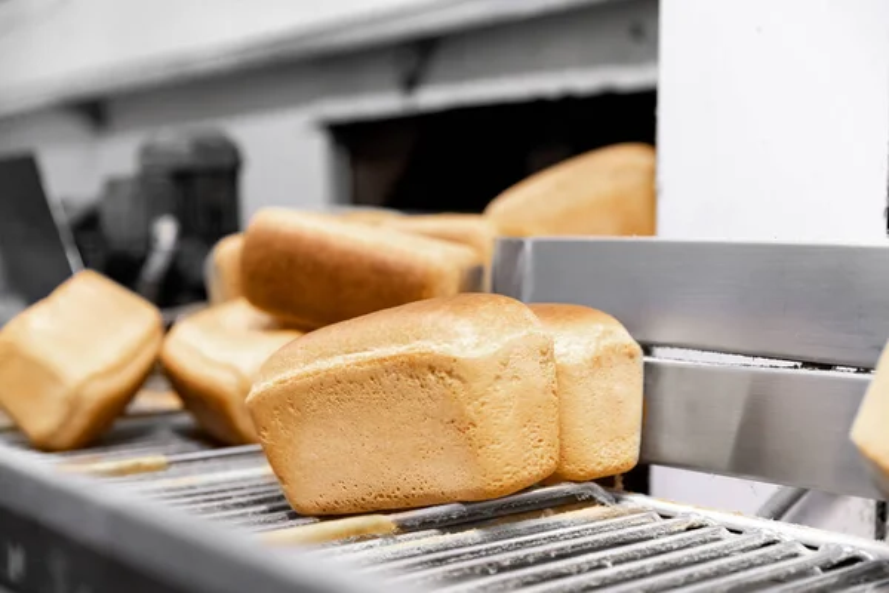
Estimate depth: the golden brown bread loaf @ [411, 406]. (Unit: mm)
1020mm.
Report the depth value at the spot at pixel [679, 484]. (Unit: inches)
51.0in.
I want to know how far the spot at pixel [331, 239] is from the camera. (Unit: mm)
1313mm.
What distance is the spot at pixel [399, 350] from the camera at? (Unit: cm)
101.8cm.
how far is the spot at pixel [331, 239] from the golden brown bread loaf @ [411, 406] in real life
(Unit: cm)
32.9cm.
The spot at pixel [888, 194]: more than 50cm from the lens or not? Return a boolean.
True
